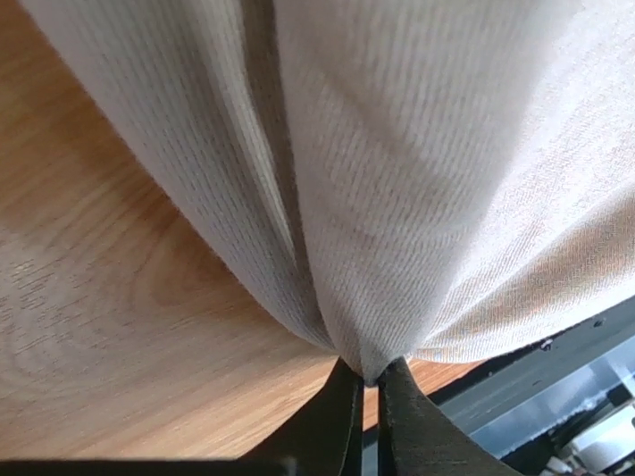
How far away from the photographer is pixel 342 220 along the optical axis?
0.289 feet

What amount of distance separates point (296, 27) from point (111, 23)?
0.061 ft

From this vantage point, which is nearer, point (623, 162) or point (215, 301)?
point (215, 301)

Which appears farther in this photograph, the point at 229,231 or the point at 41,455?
the point at 41,455

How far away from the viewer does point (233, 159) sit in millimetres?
74

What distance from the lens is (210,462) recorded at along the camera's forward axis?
0.03 metres

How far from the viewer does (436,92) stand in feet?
0.23

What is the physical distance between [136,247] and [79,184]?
0.048 feet

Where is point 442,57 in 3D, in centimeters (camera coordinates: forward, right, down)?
(6.8, 1.5, -2.1)

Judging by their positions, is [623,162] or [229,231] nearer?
[229,231]

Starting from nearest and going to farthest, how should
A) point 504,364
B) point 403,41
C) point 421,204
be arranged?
point 403,41 < point 421,204 < point 504,364

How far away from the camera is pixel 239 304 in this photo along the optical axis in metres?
0.11

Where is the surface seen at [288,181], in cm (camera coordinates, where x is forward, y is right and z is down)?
(8.3, -0.4, -0.8)

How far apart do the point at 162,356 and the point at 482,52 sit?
7.5 cm

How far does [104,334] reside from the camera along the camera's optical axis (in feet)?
0.31

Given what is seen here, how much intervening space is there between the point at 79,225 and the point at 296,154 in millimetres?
28

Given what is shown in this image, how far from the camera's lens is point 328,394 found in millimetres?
104

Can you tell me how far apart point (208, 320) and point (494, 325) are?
79 millimetres

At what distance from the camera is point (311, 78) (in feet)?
0.22

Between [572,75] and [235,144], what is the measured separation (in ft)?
0.19

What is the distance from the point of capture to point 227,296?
101mm

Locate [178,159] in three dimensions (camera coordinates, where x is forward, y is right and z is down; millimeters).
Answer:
(70, -16, -9)

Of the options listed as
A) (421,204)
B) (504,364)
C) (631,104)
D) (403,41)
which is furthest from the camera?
(504,364)
